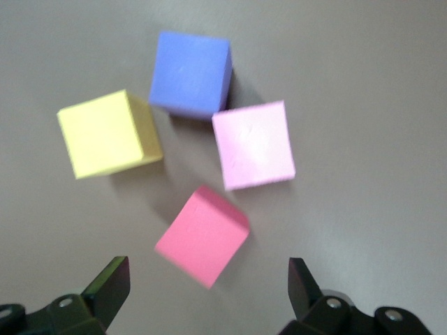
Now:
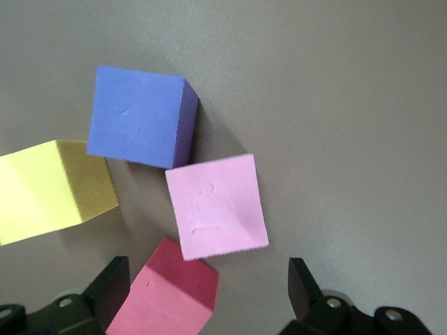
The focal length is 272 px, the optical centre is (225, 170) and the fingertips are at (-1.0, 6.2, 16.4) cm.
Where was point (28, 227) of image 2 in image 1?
[99, 161]
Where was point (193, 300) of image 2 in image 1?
[232, 223]
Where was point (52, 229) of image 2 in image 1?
[118, 164]
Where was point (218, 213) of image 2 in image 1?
[254, 150]
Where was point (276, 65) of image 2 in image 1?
[298, 39]
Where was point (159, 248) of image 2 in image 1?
[200, 189]
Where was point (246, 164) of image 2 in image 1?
[277, 110]
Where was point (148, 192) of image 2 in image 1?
[188, 146]
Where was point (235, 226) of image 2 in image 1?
[267, 160]
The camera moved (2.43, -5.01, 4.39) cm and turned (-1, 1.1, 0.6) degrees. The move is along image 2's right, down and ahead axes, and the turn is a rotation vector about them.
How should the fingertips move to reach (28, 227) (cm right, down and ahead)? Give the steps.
In image 1: (99, 161)
Lens distortion: small
Without the rotation = (99, 161) rotated by (1, -1.1, -0.6) degrees = (92, 158)
Parallax in y = 158 - 227 = -69 px
Pixels from centre = 158 - 170 = -12 px
Depth = (focal length × move down - pixels from centre × move ahead) / parallax = (272 × (-5.01) - (-12) × 4.39) / (-69) = (-1362.72 - (-52.68)) / (-69) = -1310.04 / (-69) = 19.0 cm
Right of the camera ≈ -13.9 cm
Down from the camera ≈ 4.1 cm
Offset = (right, down, depth) - fingertips = (-13.9, 4.1, 19.0) - (-1.0, 6.2, 16.4) = (-12.9, -2.1, 2.6) cm
Between the fingers? no
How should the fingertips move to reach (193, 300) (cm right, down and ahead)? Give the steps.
In image 1: (232, 223)
Lens distortion: small
Without the rotation = (232, 223) rotated by (1, -1.1, -0.6) degrees = (227, 218)
Parallax in y = 218 - 300 = -82 px
Pixels from centre = 218 - 170 = 48 px
Depth = (focal length × move down - pixels from centre × move ahead) / parallax = (272 × (-5.01) - 48 × 4.39) / (-82) = (-1362.72 - 210.72) / (-82) = -1573.44 / (-82) = 19.2 cm
Right of the camera = (x - centre x) × depth / focal length = (193 - 225) × 19.2 / 272 = -2.3 cm
Down from the camera = (y - centre y) × depth / focal length = (300 - 170) × 19.2 / 272 = 9.2 cm
Offset = (right, down, depth) - fingertips = (-2.3, 9.2, 19.2) - (-1.0, 6.2, 16.4) = (-1.3, 3.0, 2.8) cm
Between the fingers? no
